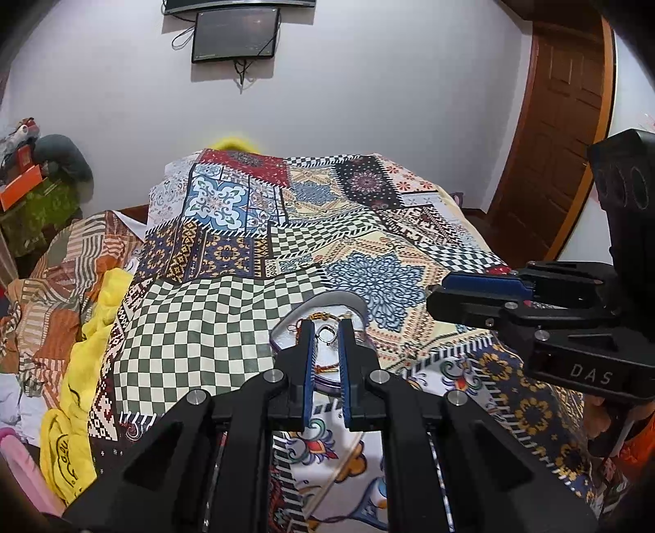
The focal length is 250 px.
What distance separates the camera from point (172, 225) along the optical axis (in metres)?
0.387

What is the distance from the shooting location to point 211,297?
0.898 ft

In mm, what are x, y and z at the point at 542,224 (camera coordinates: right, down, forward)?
(1572, -290, 1333)

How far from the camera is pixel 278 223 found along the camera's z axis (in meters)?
0.483

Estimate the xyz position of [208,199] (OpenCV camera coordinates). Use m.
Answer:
(-0.226, -0.121, 0.426)

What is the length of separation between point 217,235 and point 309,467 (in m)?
0.371

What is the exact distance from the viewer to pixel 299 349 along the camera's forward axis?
9.7 centimetres

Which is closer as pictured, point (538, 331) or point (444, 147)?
point (538, 331)

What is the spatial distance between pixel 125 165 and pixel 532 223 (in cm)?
271.6

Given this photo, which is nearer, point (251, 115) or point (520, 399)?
point (520, 399)

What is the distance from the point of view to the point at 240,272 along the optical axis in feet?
1.106

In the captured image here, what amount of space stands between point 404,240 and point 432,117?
140.9cm

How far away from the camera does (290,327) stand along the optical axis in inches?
9.11

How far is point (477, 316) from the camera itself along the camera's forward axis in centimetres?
10.7

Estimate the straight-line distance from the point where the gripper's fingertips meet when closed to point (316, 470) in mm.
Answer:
131

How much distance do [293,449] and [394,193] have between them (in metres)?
0.632

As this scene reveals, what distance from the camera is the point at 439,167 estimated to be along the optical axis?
5.288 feet

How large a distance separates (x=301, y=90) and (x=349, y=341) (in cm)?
134.1

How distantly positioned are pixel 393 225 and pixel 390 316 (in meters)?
0.231

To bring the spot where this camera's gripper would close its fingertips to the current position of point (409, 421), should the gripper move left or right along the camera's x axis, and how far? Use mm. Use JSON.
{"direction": "right", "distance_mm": 23}

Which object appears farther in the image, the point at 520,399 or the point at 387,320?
the point at 387,320

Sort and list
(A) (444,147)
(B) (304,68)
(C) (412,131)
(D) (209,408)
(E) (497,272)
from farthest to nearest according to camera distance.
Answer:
1. (A) (444,147)
2. (C) (412,131)
3. (B) (304,68)
4. (E) (497,272)
5. (D) (209,408)

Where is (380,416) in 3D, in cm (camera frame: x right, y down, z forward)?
(1.6, 4.6, 6.5)

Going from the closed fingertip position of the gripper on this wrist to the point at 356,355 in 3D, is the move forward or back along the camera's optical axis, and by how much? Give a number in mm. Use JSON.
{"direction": "back", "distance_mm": 37}

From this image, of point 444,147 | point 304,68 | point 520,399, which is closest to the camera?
point 520,399

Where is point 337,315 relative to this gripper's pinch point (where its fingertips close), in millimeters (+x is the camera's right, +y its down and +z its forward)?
(9, 16, 116)

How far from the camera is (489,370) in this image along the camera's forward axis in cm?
19.8
